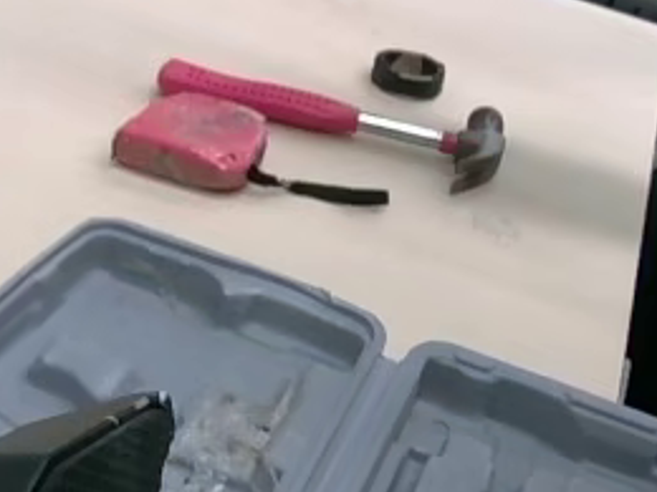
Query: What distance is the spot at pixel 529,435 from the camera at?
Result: 13.4in.
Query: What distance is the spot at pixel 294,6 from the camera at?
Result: 26.6in.
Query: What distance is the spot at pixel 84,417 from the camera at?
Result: 3.6in.
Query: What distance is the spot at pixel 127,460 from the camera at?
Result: 3.5in.
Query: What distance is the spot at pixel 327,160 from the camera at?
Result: 19.9in.
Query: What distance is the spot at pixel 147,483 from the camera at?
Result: 3.7in.
